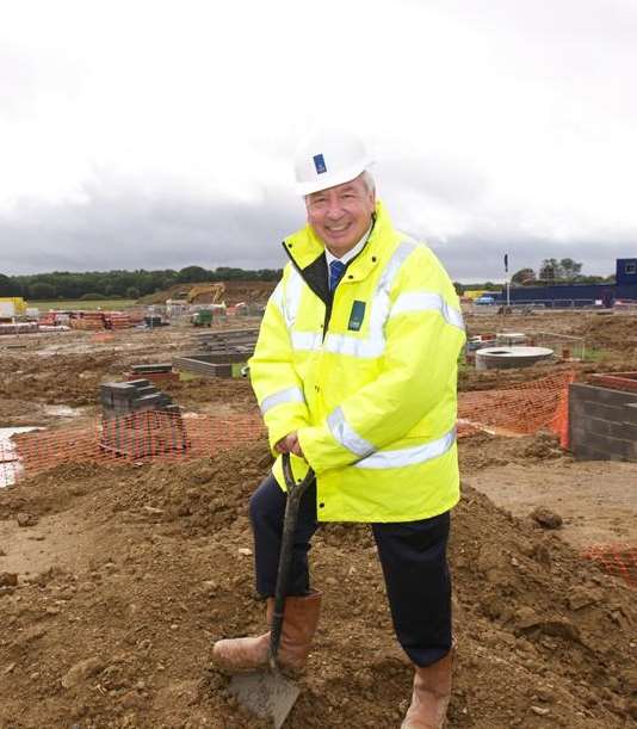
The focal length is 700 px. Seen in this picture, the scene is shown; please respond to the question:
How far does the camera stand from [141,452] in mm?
9664

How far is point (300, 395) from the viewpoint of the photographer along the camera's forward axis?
276cm

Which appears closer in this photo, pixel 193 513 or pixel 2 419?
pixel 193 513

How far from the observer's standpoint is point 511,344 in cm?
2328

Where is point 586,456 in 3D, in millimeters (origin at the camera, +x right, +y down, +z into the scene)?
(3488, 1196, 9070)

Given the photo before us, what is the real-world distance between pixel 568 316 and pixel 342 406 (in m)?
43.6

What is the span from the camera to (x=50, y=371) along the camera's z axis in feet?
69.2

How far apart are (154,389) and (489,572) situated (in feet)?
25.1

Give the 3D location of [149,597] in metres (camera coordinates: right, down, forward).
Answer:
(-0.91, 1.25, 3.75)

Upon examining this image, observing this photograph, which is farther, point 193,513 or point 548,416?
point 548,416

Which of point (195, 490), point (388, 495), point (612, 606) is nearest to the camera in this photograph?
point (388, 495)

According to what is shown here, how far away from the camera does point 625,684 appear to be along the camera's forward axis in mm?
3756

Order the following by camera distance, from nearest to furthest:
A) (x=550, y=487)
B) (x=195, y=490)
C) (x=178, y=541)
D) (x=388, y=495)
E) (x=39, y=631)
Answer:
1. (x=388, y=495)
2. (x=39, y=631)
3. (x=178, y=541)
4. (x=195, y=490)
5. (x=550, y=487)

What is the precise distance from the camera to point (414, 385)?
2.36 m

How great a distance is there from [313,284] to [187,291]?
3032 inches

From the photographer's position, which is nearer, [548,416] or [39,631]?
[39,631]

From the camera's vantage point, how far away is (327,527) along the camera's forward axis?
5082 mm

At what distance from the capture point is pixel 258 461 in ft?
22.5

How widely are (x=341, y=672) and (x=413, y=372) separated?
5.12 feet

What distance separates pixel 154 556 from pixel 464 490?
261cm

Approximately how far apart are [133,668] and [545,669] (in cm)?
197

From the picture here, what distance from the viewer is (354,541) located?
4.92 meters

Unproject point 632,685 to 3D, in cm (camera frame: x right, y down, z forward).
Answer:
(168, 172, 372)
